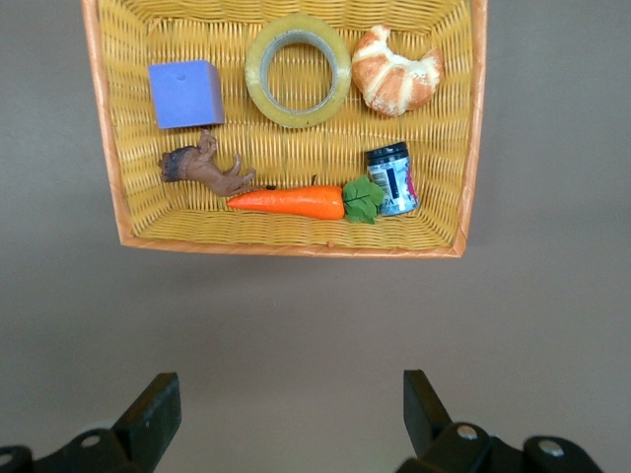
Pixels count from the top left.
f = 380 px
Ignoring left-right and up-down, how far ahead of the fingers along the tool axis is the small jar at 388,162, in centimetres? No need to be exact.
About 27 centimetres along the axis.
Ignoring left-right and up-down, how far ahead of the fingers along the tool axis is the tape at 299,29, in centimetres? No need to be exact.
About 26 centimetres along the axis.
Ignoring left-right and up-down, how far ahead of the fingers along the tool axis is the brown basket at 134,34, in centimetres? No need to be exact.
About 27 centimetres along the axis.
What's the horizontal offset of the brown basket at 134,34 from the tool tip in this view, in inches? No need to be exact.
Roughly 7 inches to the left for the brown basket at 134,34.
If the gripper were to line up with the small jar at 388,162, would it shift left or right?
Easy: right.
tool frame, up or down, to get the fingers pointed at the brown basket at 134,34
For pointing at the brown basket at 134,34, the required vertical shift in the gripper's frame is up.
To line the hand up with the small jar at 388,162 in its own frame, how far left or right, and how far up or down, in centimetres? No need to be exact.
The in-plane displacement from the gripper axis to the small jar at 388,162 amounts to 9 centimetres to the right and 11 centimetres up.
